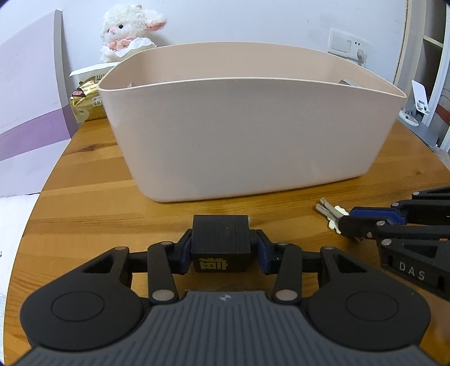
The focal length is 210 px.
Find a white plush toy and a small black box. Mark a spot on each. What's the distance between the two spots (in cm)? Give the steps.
White plush toy: pixel (128, 26), depth ~ 31.4 cm
Small black box: pixel (221, 238), depth ~ 12.7 cm
Offset across the image ~ 41.6 cm
Depth offset = 31.4 - 12.7 = 18.7 cm
Total distance = sqrt(offset across the image**2 + depth offset**2) = sqrt(41.6**2 + 18.7**2) = 45.6 cm
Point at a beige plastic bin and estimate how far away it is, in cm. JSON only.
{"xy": [213, 120], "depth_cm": 12.3}
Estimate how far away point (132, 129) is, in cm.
12.1
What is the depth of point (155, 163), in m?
0.14
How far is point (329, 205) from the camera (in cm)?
17.8
